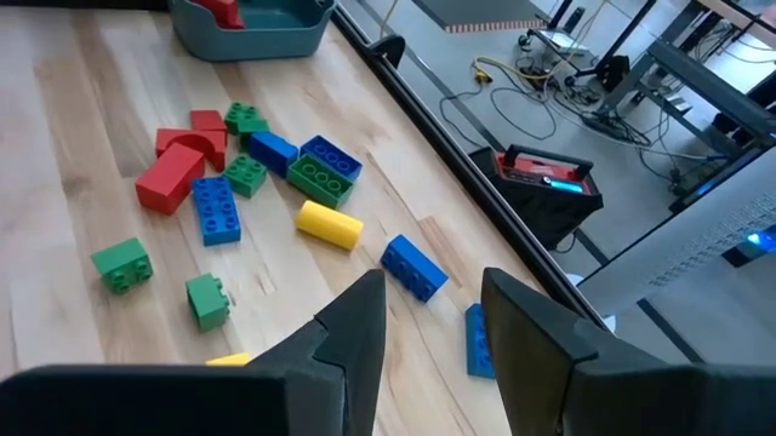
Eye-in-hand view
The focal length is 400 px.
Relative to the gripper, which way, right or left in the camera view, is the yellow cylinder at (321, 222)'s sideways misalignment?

left

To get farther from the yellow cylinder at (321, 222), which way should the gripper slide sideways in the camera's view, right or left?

right

